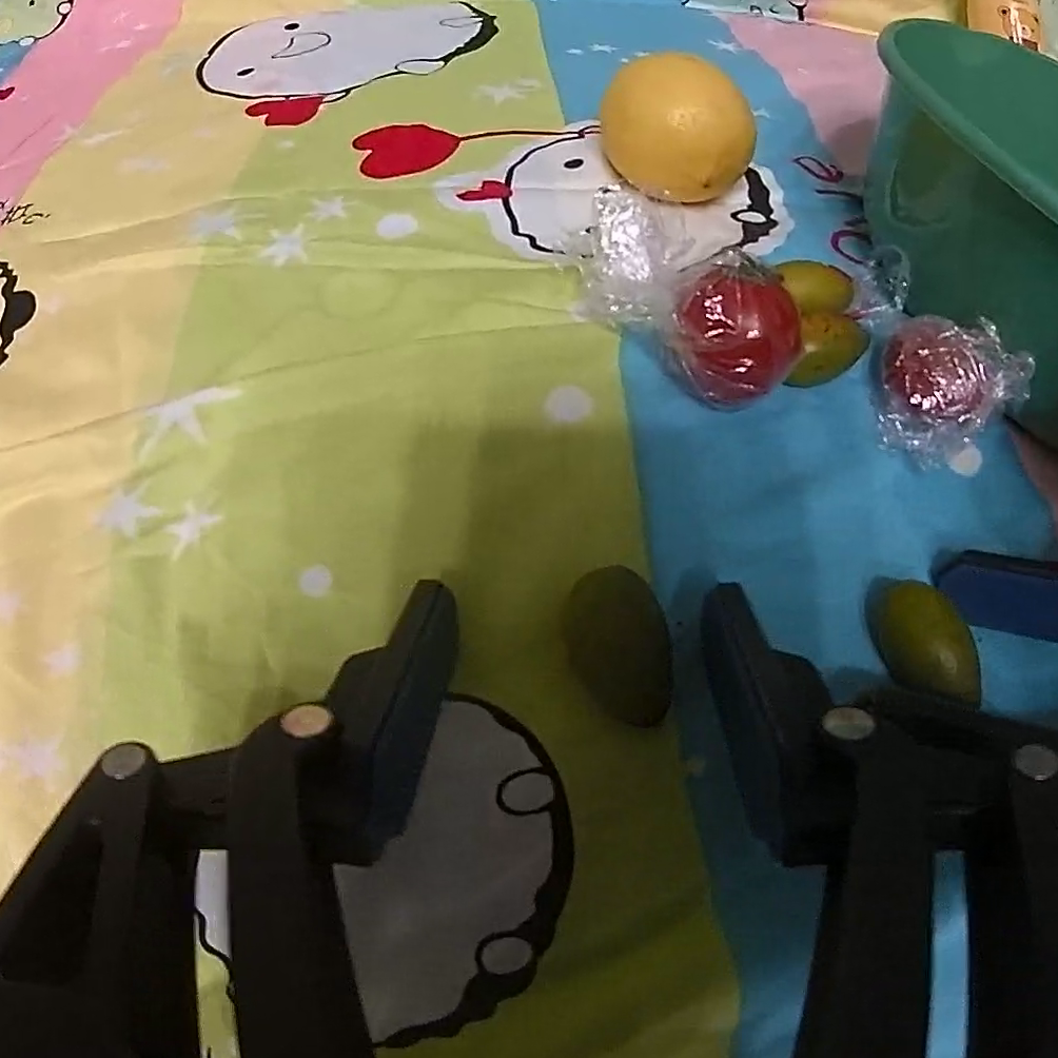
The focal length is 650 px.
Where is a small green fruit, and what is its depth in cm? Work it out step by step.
Pixel: (619, 659)
Endpoints: (567, 659), (669, 639)
Apparent span = √((669 - 567)² + (659 - 639)²) = 104 px
True span ≈ 2.0 cm
Distance = focal length × true span / apparent span = 650 × 2.0 / 104 = 12.5 cm
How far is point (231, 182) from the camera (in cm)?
19.9
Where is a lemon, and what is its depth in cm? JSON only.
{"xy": [679, 124], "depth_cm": 19.0}
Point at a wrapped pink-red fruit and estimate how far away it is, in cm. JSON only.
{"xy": [941, 378], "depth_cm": 15.0}
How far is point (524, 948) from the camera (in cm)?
8.3
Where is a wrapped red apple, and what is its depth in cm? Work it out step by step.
Pixel: (736, 336)
Endpoints: (698, 276), (774, 387)
Apparent span = √((774 - 698)² + (387 - 276)²) = 135 px
True span ≈ 3.2 cm
Distance = focal length × true span / apparent span = 650 × 3.2 / 135 = 15.4 cm
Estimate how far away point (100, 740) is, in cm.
9.3
